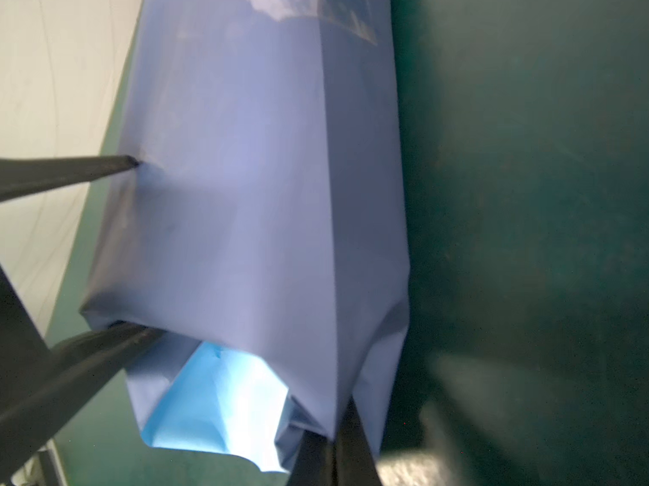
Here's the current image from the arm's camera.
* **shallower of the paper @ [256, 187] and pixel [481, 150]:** paper @ [256, 187]
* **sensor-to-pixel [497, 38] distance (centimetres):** 11.5
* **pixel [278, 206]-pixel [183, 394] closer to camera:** pixel [278, 206]
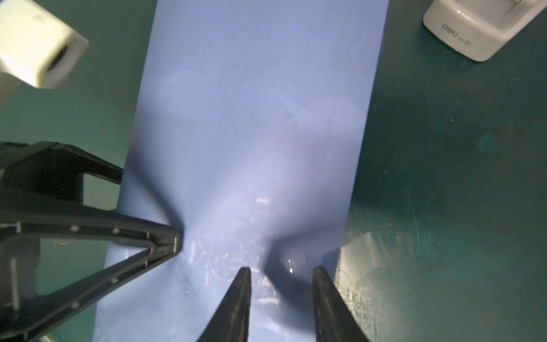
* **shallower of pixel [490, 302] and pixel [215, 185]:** pixel [215, 185]
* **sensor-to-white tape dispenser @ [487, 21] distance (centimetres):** 11.4
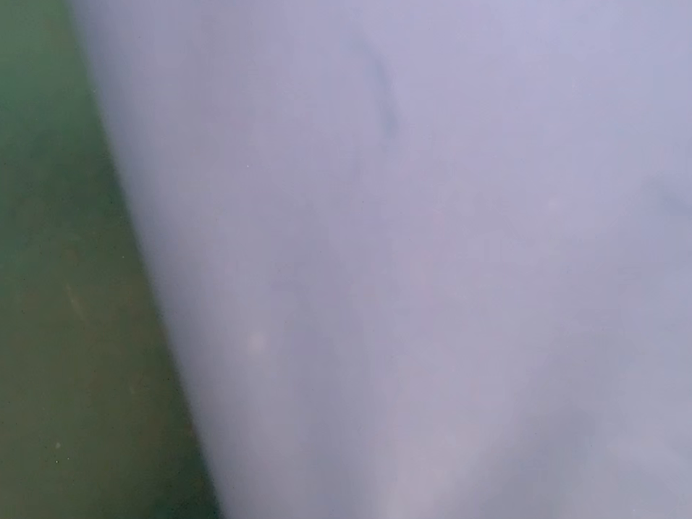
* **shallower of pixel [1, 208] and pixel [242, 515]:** pixel [242, 515]
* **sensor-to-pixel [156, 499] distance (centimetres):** 10.6
